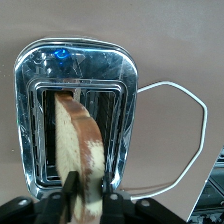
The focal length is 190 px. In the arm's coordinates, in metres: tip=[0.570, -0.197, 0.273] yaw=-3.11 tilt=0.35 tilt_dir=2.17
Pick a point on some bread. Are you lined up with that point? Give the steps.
Bread: pixel (78, 143)
Spot straight below the gripper: (90, 183)
Error right in the image ≈ -0.008 m
Error up in the image ≈ 0.036 m
Image right, in the arm's axes = (cos(yaw), sin(yaw)) = (cos(-3.11), sin(-3.11)) = (-1.000, -0.032)
Image up, in the arm's axes = (-sin(yaw), cos(yaw)) = (0.032, -1.000)
Move = error right · image right + error up · image up = -0.008 · (-1.000, -0.032) + 0.036 · (0.032, -1.000) = (0.009, -0.036) m
New position = tip + move = (0.570, -0.197) + (0.009, -0.036) = (0.579, -0.233) m
Length of the move = √(0.009² + (-0.036)²) = 0.037 m
Lined up (within 0.02 m)? 0.037 ≥ 0.02, so no
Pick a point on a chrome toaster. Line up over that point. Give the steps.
Chrome toaster: pixel (125, 81)
Spot straight below the gripper: (90, 183)
Error right in the image ≈ 0.061 m
Error up in the image ≈ 0.066 m
Image right, in the arm's axes = (cos(yaw), sin(yaw)) = (cos(-3.11), sin(-3.11)) = (-1.000, -0.032)
Image up, in the arm's axes = (-sin(yaw), cos(yaw)) = (0.032, -1.000)
Move = error right · image right + error up · image up = 0.061 · (-1.000, -0.032) + 0.066 · (0.032, -1.000) = (-0.059, -0.068) m
New position = tip + move = (0.570, -0.197) + (-0.059, -0.068) = (0.511, -0.265) m
Length of the move = √((-0.059)² + (-0.068)²) = 0.090 m
Lined up before moving (within 0.02 m)? 0.090 ≥ 0.02, so no
